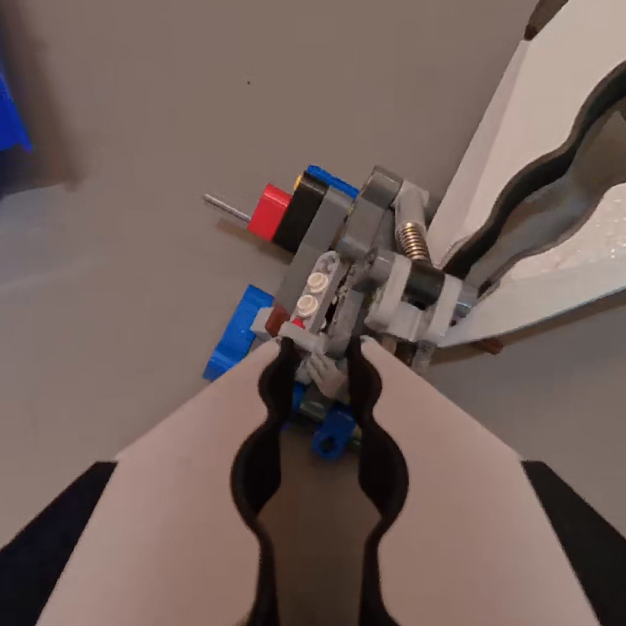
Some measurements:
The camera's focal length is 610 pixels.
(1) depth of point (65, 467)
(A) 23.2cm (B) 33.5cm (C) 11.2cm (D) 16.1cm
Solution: D
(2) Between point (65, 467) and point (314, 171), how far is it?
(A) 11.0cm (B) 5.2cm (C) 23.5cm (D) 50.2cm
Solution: A
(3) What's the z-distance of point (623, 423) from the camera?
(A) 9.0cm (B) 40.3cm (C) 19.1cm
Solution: C
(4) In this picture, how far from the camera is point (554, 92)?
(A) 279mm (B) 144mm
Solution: B
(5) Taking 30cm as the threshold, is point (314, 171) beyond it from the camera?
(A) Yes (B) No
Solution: B
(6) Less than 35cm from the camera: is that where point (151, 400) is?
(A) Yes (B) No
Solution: A
